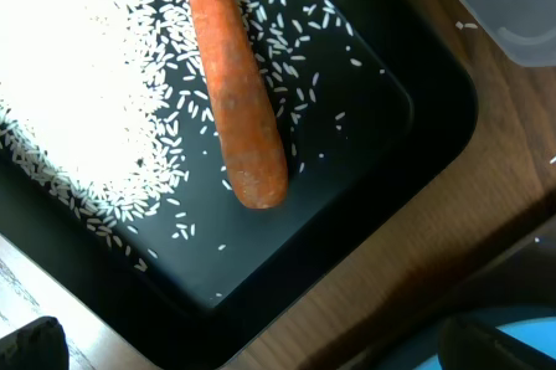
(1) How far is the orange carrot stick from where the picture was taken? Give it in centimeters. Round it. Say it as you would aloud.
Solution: eighteen centimetres
